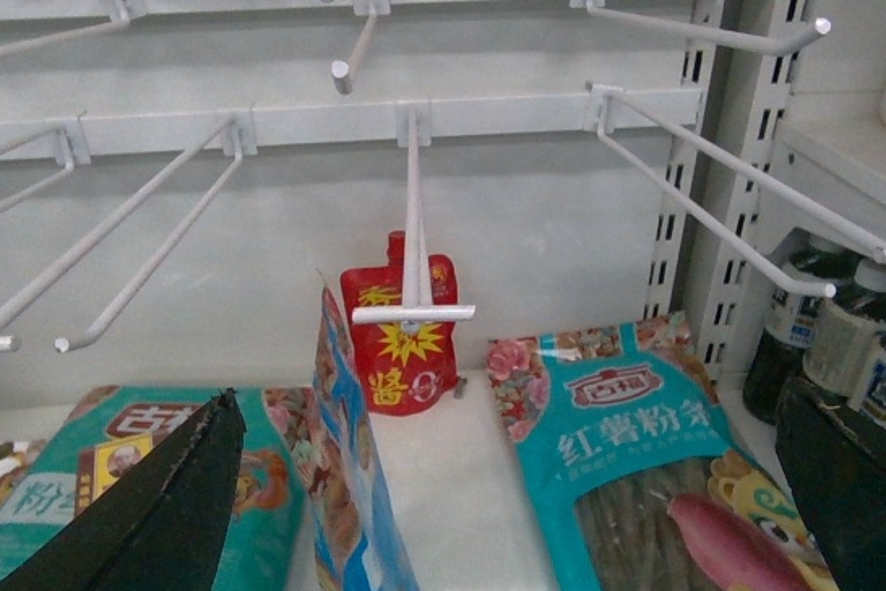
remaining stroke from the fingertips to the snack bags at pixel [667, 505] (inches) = 9
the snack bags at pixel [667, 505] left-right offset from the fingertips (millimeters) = right by 145
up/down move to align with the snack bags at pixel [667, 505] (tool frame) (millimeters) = down by 290
